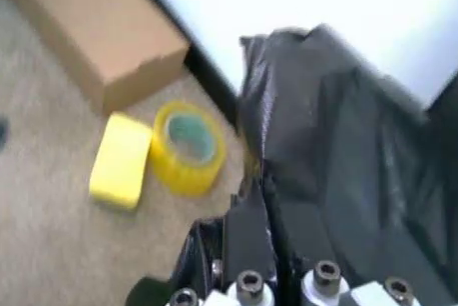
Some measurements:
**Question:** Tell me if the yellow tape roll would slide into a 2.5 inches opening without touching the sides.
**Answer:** no

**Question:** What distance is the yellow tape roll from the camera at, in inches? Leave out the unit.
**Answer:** 22.2

